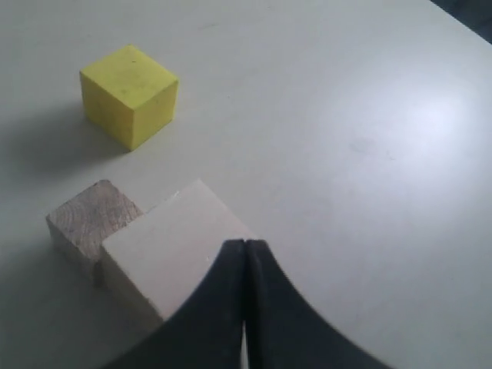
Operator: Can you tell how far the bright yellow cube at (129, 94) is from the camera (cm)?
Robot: 31.4 centimeters
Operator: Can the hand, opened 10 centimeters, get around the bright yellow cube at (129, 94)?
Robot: yes
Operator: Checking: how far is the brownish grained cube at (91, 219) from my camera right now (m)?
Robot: 0.259 meters
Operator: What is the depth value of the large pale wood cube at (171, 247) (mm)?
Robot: 236 millimeters
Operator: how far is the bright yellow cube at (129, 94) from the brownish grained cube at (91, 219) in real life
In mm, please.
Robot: 111 millimeters
